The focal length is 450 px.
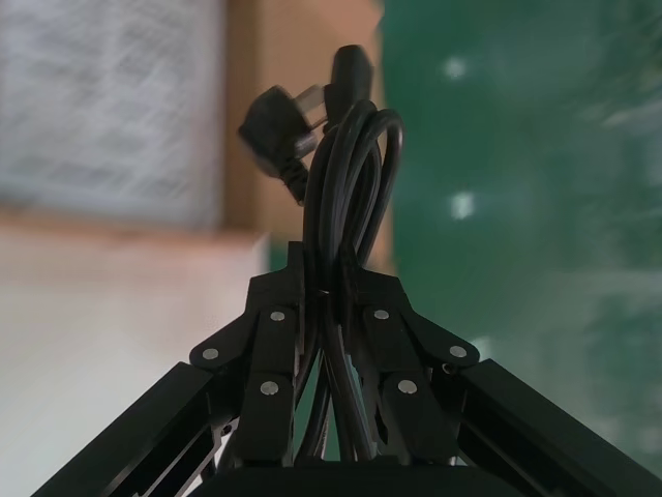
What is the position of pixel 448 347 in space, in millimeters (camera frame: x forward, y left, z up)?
(103, -26, -22)

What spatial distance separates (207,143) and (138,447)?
30.8 cm

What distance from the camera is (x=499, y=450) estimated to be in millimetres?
89

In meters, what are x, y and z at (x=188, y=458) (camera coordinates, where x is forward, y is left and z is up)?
(0.085, 0.028, -0.041)

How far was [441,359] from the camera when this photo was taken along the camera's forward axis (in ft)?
0.323

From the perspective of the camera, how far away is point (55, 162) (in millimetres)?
265

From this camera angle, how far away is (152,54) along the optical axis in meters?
0.322

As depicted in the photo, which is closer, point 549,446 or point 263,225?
point 549,446

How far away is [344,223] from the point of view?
5.90 inches

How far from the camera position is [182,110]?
33.7 centimetres

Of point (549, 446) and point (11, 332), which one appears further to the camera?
point (11, 332)

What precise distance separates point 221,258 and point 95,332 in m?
0.108

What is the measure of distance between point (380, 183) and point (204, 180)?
0.218 meters

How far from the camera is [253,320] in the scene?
0.360ft

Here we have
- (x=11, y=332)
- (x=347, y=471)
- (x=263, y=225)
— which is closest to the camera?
(x=347, y=471)

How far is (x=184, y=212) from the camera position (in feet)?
1.072

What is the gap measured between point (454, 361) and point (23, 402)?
251 millimetres
